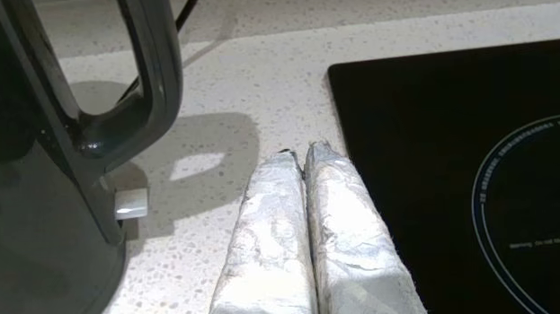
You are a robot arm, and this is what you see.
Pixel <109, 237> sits 12.6 inches from the camera.
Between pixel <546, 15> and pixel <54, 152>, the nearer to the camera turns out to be pixel <54, 152>.
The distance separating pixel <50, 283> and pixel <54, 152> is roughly 2.9 inches.
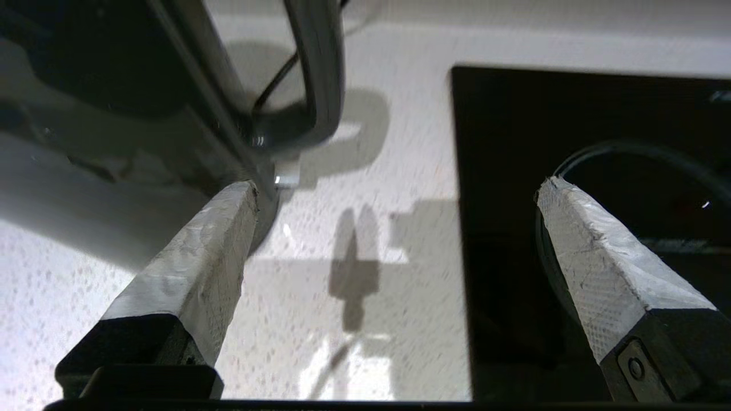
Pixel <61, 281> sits 11.2 inches from the camera.
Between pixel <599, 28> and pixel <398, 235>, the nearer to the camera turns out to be pixel <398, 235>.
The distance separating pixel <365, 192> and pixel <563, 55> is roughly 10.3 inches.
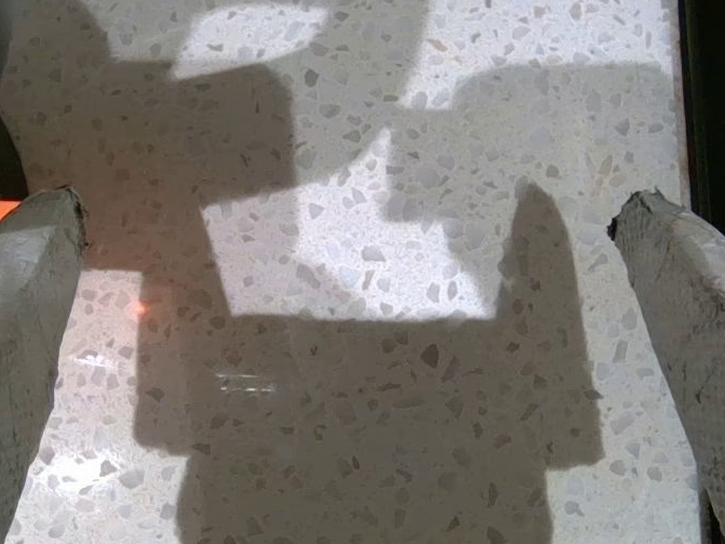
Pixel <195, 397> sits 6.5 inches from the camera.
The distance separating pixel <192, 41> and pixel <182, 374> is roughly 3.6 inches.
